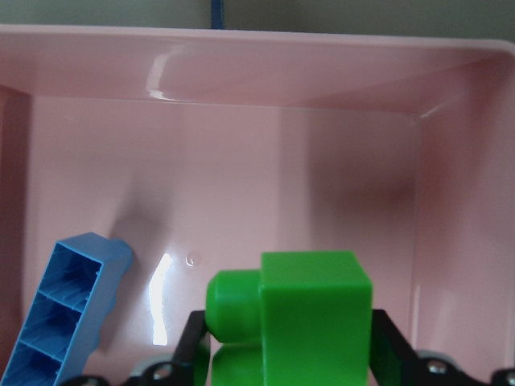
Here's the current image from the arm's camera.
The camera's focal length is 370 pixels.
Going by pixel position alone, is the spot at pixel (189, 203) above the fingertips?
Yes.
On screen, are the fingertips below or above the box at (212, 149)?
In the photo, the fingertips are below the box at (212, 149).
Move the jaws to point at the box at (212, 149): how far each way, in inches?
To face the box at (212, 149) head-on, the hand should translate 1.8 in left and 3.1 in up.
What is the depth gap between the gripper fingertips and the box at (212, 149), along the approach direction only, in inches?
Depth-wise, along the approach, the box at (212, 149) lies in front of the fingers by 4.6 in.
